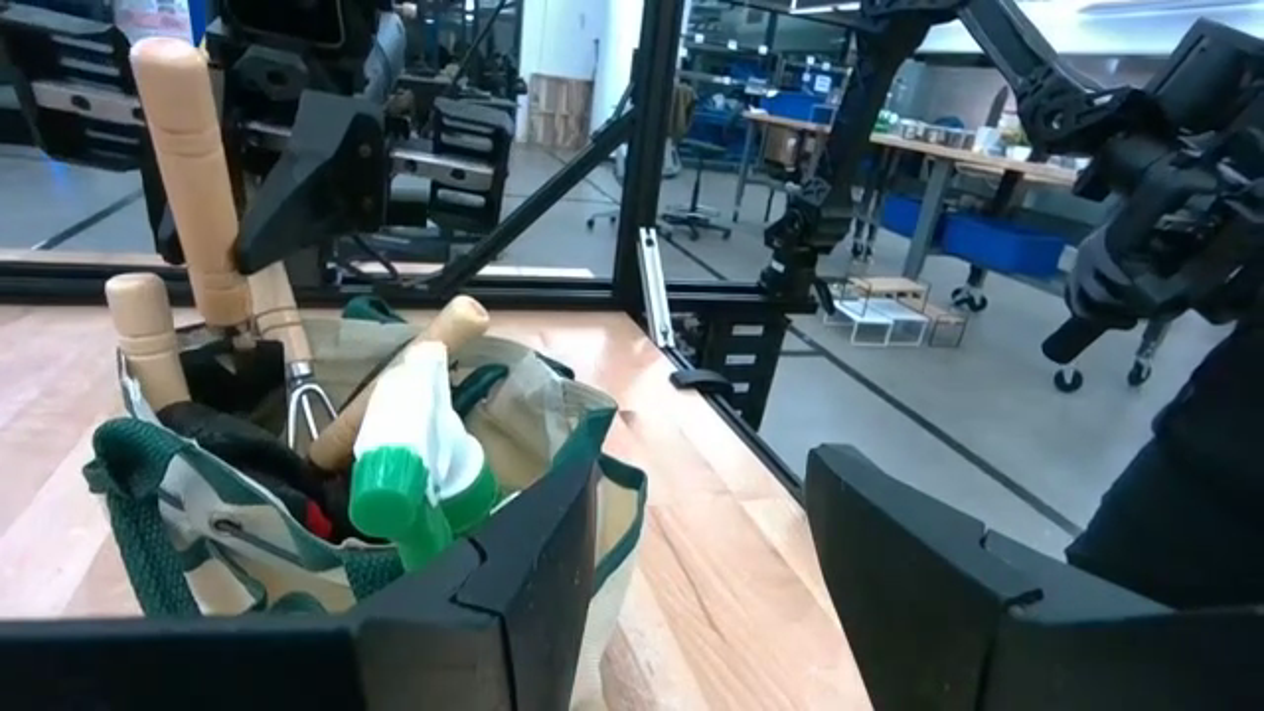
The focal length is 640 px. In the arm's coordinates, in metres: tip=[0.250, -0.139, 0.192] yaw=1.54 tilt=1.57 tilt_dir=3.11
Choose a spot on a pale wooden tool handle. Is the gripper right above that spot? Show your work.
Pale wooden tool handle: at (139, 303)
Going straight down, the gripper lands: below the image
Error right in the image ≈ -0.185 m
Error up in the image ≈ 0.118 m
Image right, in the arm's axes = (cos(yaw), sin(yaw)) = (cos(1.54), sin(1.54)) = (0.031, 1.000)
Image up, in the arm's axes = (-sin(yaw), cos(yaw)) = (-1.000, 0.031)
Move = error right × image right + error up × image up = -0.185 × (0.031, 1.000) + 0.118 × (-1.000, 0.031) = (-0.124, -0.181) m
Target = tip + move = (0.250, -0.139) + (-0.124, -0.181) = (0.126, -0.320) m
Distance to move = √((-0.124)² + (-0.181)²) = 0.219 m
Lined up (within 0.02 m)? 0.219 ≥ 0.02, so no
